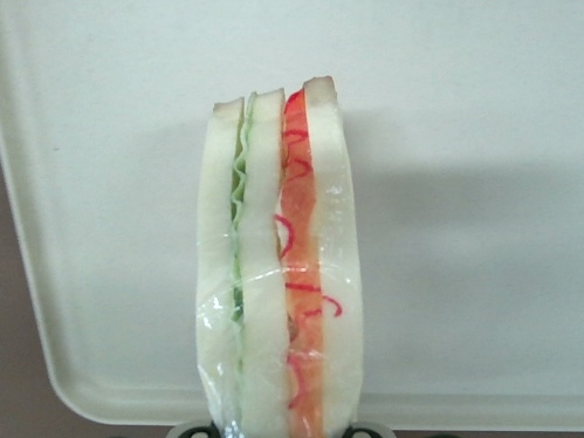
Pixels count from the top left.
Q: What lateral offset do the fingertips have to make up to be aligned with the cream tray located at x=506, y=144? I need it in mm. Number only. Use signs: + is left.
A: -106
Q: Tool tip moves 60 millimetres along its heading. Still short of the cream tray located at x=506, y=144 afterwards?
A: Yes
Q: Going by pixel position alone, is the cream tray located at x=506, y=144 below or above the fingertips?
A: Above
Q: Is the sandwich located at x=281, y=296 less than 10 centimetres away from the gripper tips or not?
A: Yes
